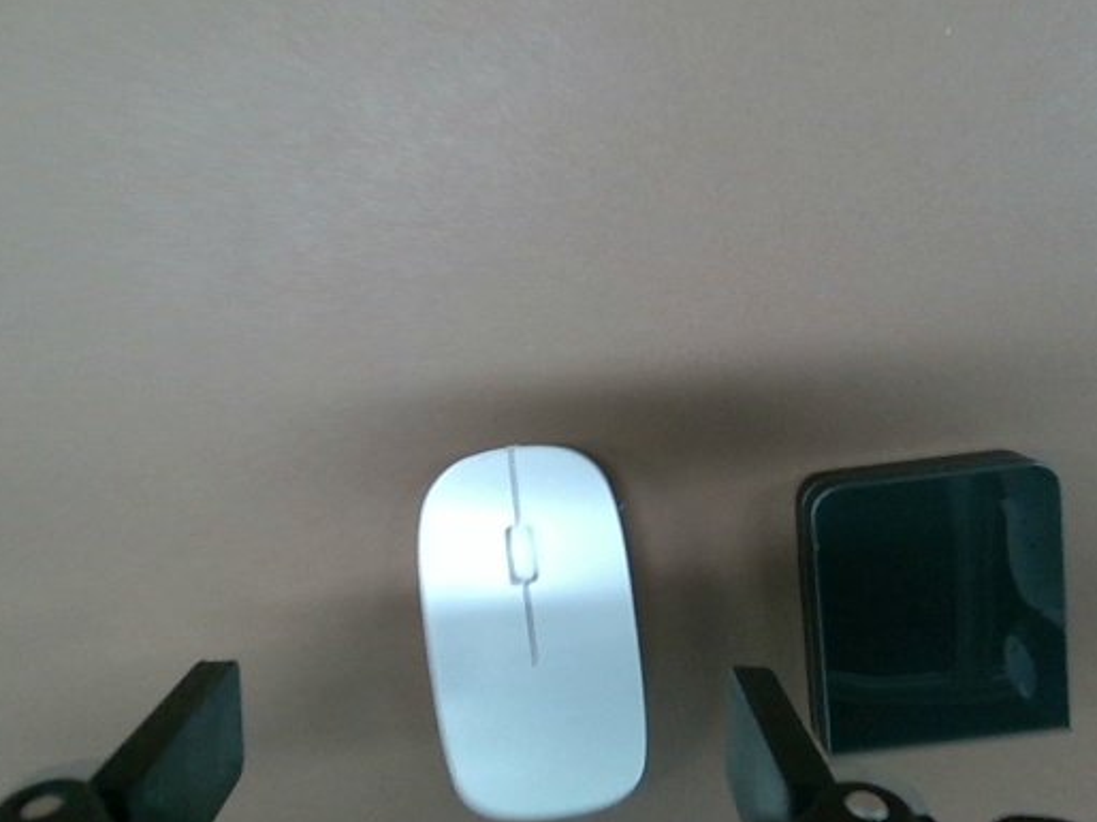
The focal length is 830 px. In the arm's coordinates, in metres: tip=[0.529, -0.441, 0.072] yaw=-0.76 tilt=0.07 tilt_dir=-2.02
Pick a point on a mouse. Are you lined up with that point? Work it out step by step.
Mouse: at (523, 575)
Where the gripper would land: (496, 560)
Offset right in the image ≈ 0.007 m
Offset up in the image ≈ -0.004 m
Image right, in the arm's axes = (cos(yaw), sin(yaw)) = (cos(-0.76), sin(-0.76)) = (0.725, -0.689)
Image up, in the arm's axes = (-sin(yaw), cos(yaw)) = (0.689, 0.725)
Move = offset right × image right + offset up × image up = 0.007 × (0.725, -0.689) + (-0.004) × (0.689, 0.725) = (0.002, -0.008) m
Target = tip + move = (0.529, -0.441) + (0.002, -0.008) = (0.531, -0.449) m
Distance to move = √(0.002² + (-0.008)²) = 0.008 m
Lined up (within 0.02 m)? 0.008 < 0.02, so yes
